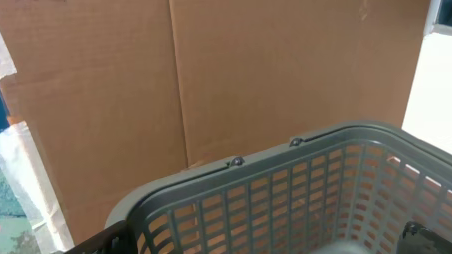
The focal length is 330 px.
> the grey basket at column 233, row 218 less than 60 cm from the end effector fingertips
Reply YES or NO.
YES
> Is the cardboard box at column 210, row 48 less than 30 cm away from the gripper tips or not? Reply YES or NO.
NO
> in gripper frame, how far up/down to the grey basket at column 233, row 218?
down by 23.2 cm
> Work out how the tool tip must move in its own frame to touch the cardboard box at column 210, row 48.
left by 8.1 cm, down by 3.8 cm, forward by 40.8 cm
